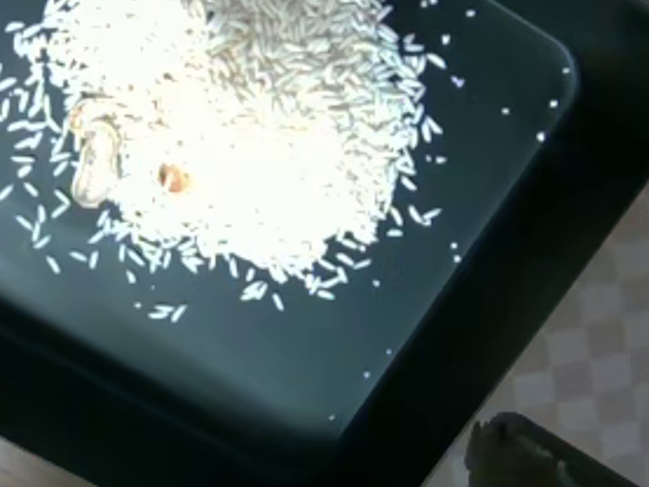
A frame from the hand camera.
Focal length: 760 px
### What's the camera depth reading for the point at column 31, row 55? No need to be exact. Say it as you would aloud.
Twenty-one centimetres.

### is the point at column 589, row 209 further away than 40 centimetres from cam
No.

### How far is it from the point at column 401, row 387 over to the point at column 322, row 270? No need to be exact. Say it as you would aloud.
Five centimetres.

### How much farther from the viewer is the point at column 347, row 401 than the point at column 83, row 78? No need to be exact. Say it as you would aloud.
Five centimetres.

